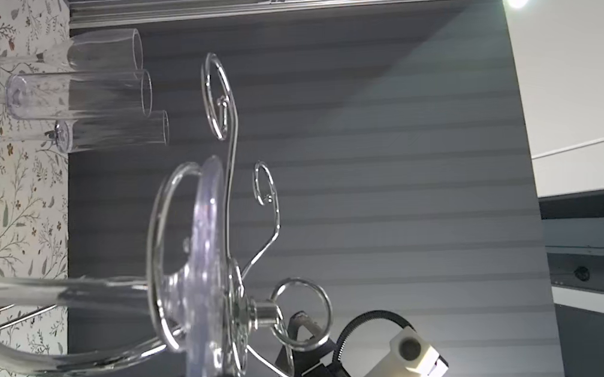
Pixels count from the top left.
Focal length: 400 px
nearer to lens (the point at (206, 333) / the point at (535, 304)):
The point at (206, 333)
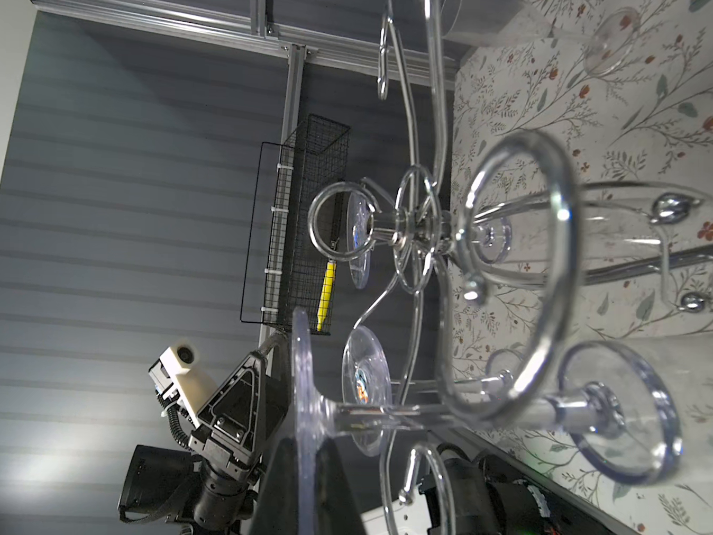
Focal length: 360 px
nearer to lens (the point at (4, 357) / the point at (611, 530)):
The point at (611, 530)
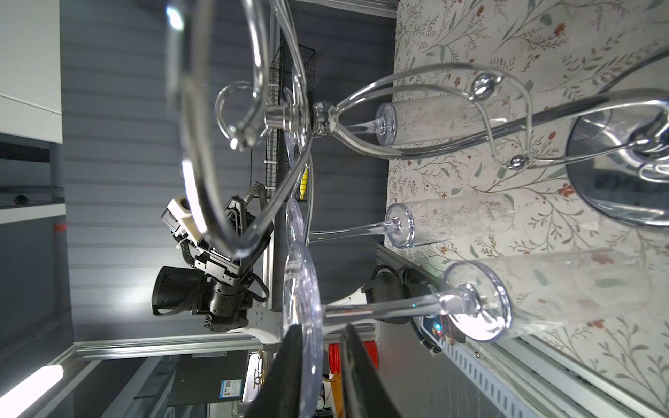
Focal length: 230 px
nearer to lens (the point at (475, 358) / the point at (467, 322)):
The point at (467, 322)
